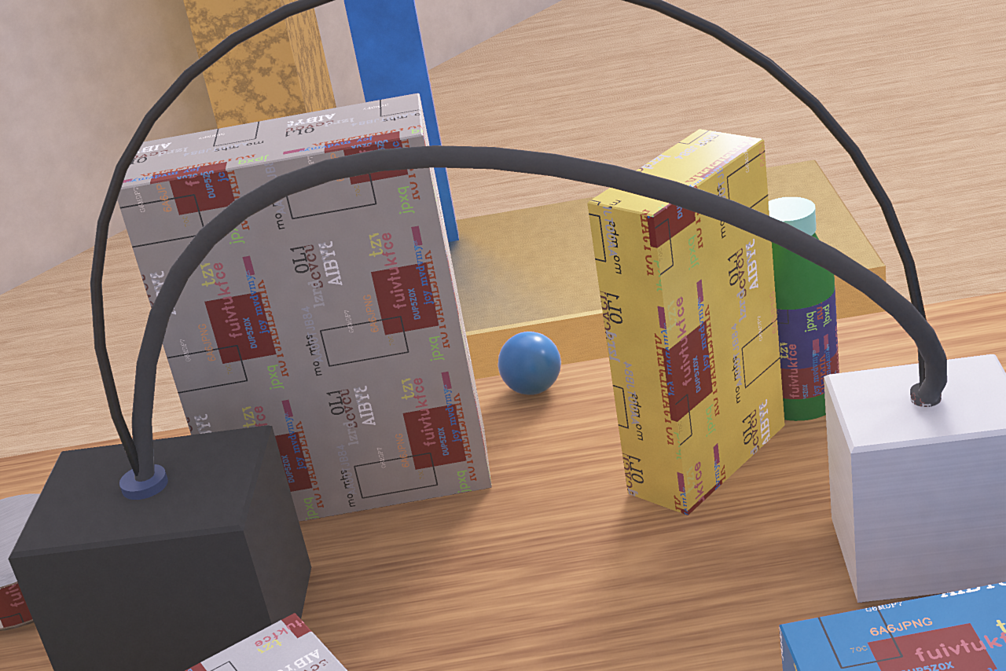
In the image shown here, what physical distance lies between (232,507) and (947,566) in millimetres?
336

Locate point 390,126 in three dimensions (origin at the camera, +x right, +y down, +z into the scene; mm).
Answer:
(-57, -106, 732)

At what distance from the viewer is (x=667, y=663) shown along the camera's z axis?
2.218 feet

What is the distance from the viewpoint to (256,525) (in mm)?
683

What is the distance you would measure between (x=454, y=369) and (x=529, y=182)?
96.69 inches

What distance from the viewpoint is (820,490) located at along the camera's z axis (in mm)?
772

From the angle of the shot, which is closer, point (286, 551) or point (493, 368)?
point (286, 551)

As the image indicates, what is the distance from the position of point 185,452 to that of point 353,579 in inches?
4.57

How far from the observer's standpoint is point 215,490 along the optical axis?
27.09 inches

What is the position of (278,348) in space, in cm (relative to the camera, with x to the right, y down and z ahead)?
(-11.9, 0.7, 76.7)

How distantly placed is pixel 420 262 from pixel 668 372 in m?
0.140

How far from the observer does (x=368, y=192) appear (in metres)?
0.728

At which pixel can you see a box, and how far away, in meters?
(689, 323), 0.729 meters

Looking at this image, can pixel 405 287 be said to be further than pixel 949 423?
Yes

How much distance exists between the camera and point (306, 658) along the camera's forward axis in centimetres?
60.0

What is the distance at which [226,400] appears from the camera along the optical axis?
779 millimetres

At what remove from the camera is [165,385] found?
266.0 centimetres

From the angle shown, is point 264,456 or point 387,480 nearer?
point 264,456
